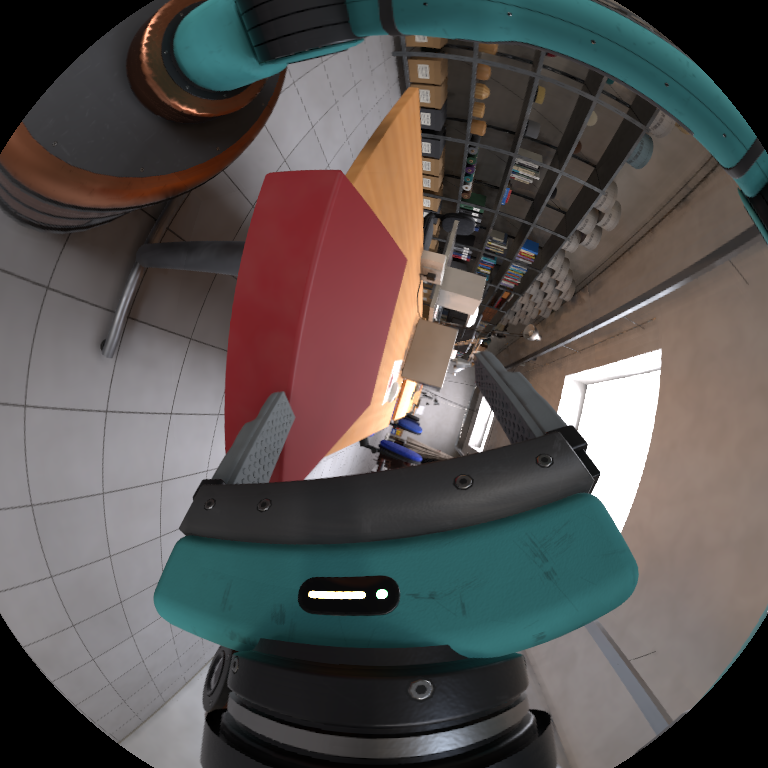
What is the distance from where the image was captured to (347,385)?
32.6 centimetres

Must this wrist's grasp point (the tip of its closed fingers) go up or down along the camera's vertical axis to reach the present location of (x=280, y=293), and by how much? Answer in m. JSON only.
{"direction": "up", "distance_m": 0.065}

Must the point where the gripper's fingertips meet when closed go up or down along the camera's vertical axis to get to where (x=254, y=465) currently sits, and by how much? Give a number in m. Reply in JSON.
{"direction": "down", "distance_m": 0.034}

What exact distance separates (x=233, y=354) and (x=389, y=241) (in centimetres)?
22.6

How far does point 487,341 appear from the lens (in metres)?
7.93

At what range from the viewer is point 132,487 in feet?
2.09

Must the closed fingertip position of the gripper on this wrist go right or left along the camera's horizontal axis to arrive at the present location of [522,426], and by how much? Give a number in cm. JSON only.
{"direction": "right", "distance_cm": 5.4}

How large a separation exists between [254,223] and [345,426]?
28.4 cm

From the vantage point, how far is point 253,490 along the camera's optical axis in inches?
2.61

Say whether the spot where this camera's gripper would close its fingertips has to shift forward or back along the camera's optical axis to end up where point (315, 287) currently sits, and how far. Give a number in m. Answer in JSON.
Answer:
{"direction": "forward", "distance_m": 0.021}

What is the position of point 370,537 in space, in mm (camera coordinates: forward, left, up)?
(49, 3, -32)

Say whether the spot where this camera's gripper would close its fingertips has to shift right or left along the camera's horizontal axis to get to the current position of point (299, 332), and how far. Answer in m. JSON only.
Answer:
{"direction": "left", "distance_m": 0.055}

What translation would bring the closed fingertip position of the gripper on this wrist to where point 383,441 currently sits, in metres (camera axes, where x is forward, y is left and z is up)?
(2.145, 0.001, -0.495)

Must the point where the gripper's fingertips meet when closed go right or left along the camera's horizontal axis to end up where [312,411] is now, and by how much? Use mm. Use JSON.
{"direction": "left", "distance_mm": 62}

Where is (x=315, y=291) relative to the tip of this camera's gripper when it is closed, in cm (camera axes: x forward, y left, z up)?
(2.4, 4.5, 6.6)

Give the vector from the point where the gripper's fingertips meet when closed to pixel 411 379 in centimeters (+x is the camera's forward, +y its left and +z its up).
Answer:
(140.0, -16.2, 2.8)

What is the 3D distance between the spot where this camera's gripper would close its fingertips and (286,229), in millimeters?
129

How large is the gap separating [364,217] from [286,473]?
0.24 meters

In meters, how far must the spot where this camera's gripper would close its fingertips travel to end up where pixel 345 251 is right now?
0.12

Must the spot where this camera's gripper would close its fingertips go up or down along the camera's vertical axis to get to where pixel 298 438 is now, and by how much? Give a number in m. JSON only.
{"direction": "down", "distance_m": 0.046}
